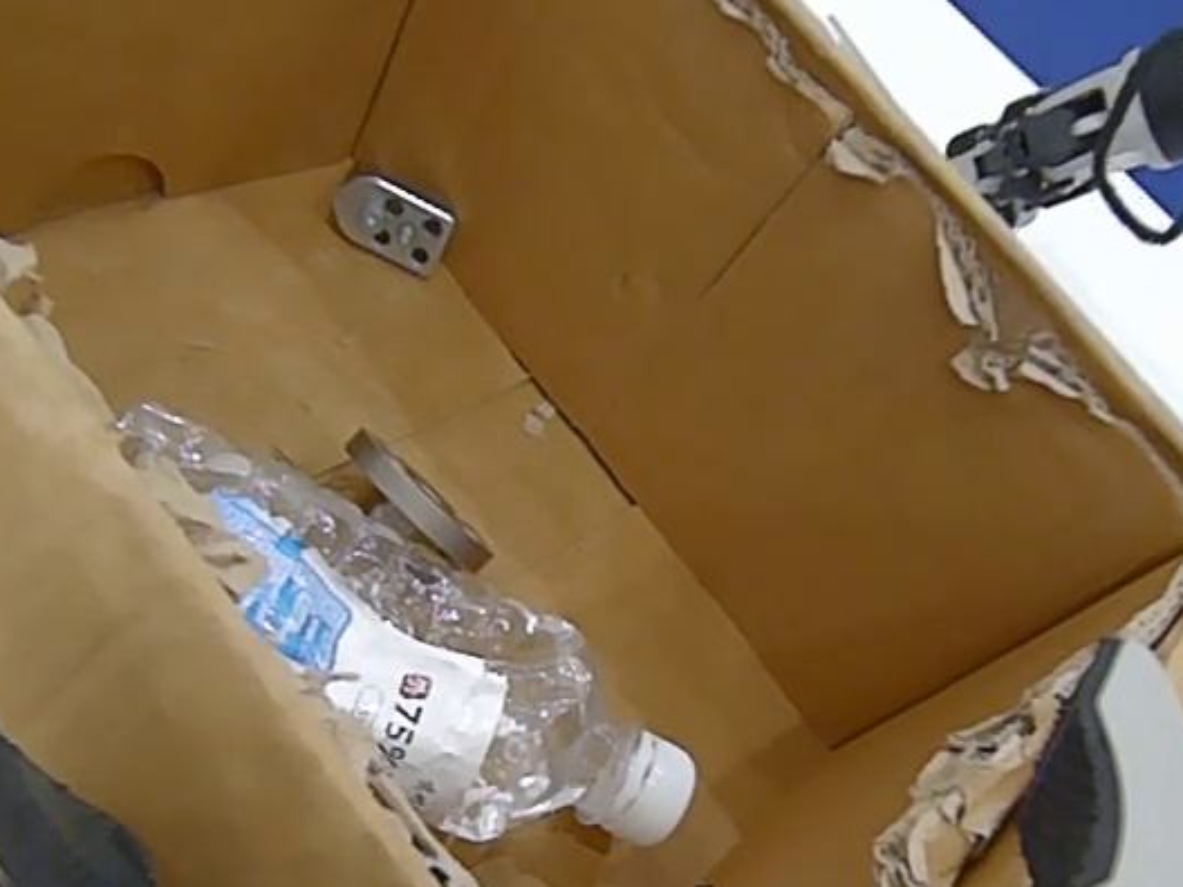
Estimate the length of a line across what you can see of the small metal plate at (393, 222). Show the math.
Real span ≈ 4.3 cm
Edges: (335, 193), (445, 248)
Span in the image = √((445 − 335)² + (248 − 193)²) = 123 px
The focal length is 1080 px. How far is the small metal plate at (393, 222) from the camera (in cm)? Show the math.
Distance = focal length × real span / span in the image = 1080 × 4.3 / 123 = 37.8 cm
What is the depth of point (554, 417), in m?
0.394
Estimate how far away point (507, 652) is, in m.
0.287
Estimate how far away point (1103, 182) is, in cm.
50.0
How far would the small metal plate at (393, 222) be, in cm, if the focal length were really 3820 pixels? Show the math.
Distance = focal length × real span / span in the image = 3820 × 4.3 / 123 = 133.5 cm
